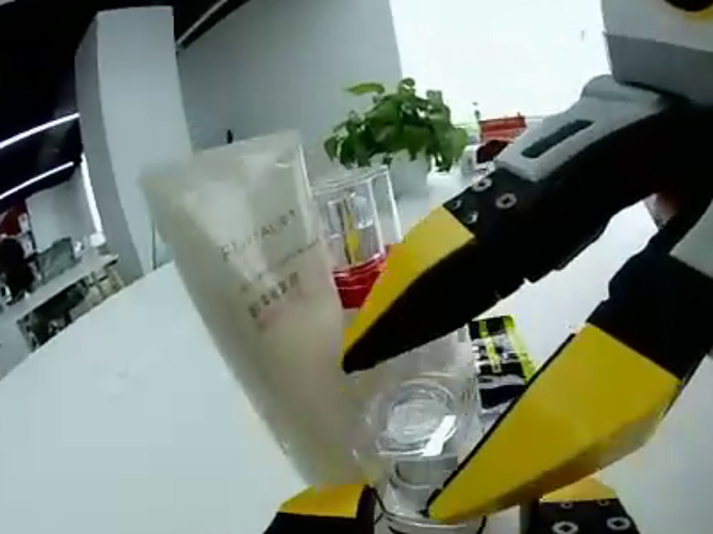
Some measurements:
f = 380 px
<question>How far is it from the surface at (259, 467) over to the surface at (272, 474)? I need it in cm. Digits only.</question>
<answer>1.3</answer>
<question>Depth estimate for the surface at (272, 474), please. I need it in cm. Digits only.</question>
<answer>21.8</answer>
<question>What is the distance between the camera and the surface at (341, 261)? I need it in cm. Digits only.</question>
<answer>14.5</answer>
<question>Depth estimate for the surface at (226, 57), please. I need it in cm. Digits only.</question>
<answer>292.2</answer>
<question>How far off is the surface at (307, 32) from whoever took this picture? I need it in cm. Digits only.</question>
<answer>248.1</answer>
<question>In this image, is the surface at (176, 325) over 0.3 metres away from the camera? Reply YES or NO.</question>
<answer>YES.</answer>
